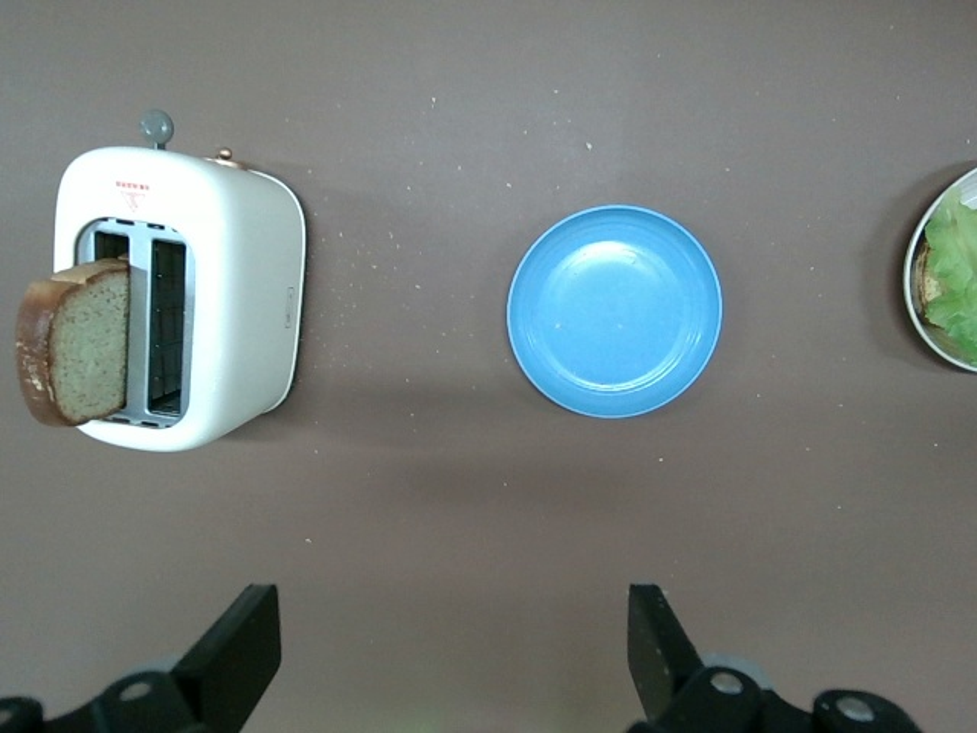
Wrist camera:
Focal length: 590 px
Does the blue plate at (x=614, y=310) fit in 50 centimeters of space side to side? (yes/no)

Yes

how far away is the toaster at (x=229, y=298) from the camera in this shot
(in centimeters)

It's about 43.0 centimeters away.

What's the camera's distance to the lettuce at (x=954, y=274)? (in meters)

Approximately 0.521 meters.

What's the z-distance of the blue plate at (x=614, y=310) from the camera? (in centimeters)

Depth: 56.5 centimeters.

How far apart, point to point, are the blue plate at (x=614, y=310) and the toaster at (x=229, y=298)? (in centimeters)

Roughly 33.6 centimeters.

